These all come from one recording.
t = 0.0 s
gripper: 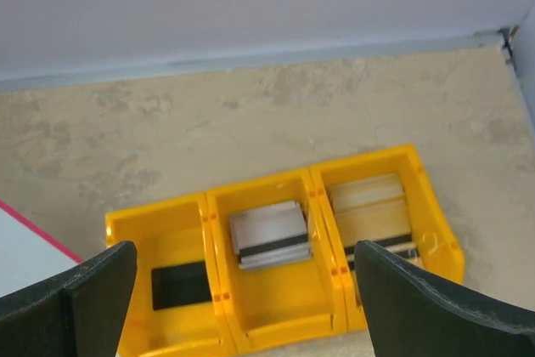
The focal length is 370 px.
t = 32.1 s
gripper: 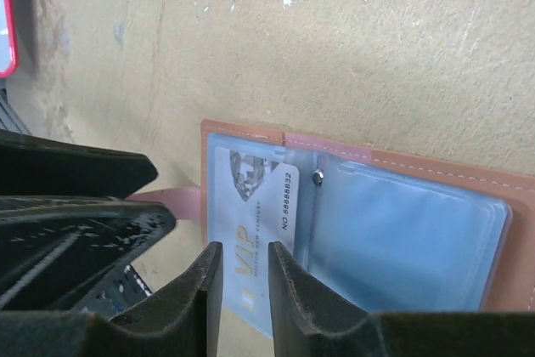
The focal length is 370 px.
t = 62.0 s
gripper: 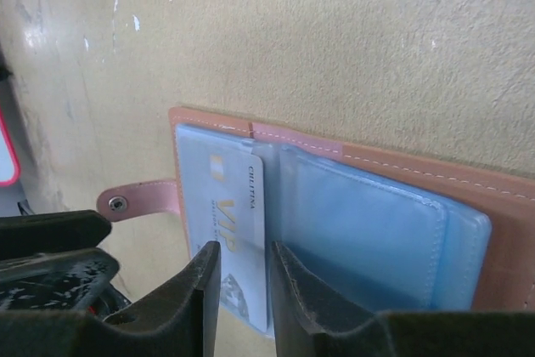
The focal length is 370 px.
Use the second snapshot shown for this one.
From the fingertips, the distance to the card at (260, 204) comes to 26 mm.
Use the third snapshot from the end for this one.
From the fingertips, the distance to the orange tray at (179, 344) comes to 292 mm.
